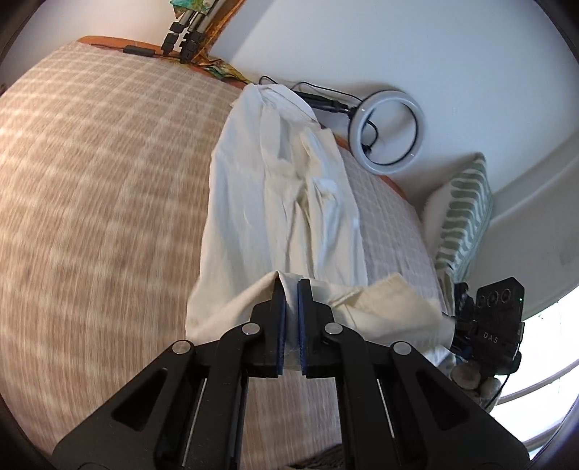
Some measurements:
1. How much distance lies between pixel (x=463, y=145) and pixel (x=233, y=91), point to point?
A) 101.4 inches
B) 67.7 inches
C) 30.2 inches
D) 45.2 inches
C
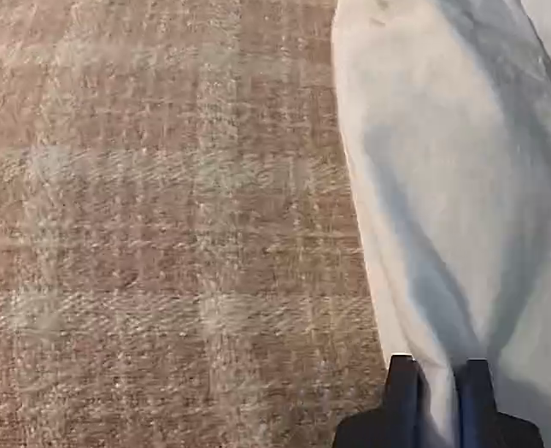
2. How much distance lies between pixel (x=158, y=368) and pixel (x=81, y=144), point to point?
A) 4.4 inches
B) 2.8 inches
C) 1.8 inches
B
